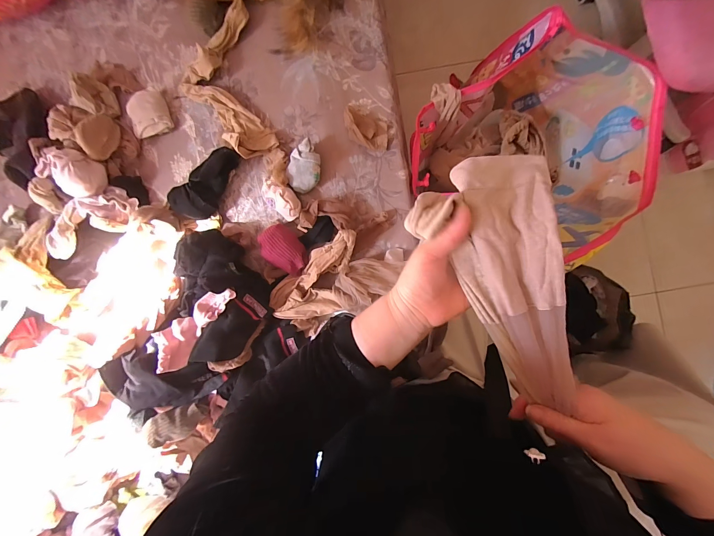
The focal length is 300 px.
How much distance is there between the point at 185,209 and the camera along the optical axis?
49.9 cm

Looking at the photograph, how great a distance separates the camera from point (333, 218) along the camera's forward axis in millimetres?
514

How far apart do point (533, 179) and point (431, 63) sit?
3.851 feet

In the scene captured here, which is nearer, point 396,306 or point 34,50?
point 396,306

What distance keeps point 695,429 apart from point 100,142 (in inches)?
42.31

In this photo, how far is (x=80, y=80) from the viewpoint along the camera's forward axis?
20.36 inches

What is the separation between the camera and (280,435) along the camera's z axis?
0.300 m

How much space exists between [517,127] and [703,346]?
102.1 centimetres

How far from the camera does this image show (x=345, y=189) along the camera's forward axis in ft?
1.788

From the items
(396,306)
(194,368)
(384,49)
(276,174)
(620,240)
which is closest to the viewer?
(396,306)

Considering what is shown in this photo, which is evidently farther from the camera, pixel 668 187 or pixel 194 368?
pixel 668 187

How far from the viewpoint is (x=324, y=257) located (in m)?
0.501

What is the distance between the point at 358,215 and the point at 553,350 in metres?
0.368

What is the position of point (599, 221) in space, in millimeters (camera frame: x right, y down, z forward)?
(477, -91, 592)

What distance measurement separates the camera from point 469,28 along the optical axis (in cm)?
112.1

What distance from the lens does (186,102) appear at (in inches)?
21.51

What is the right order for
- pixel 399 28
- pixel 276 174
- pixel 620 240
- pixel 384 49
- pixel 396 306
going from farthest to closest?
pixel 399 28 > pixel 620 240 > pixel 384 49 > pixel 276 174 > pixel 396 306

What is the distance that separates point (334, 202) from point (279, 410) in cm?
33.5

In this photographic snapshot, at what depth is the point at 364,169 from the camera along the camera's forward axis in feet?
1.805

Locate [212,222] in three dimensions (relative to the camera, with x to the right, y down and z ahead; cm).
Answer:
(-25.4, -7.9, 52.8)

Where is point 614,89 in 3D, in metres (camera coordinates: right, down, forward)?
(0.534, -0.370, 0.623)

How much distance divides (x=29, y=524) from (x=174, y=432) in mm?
676

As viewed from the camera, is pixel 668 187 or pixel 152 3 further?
pixel 668 187
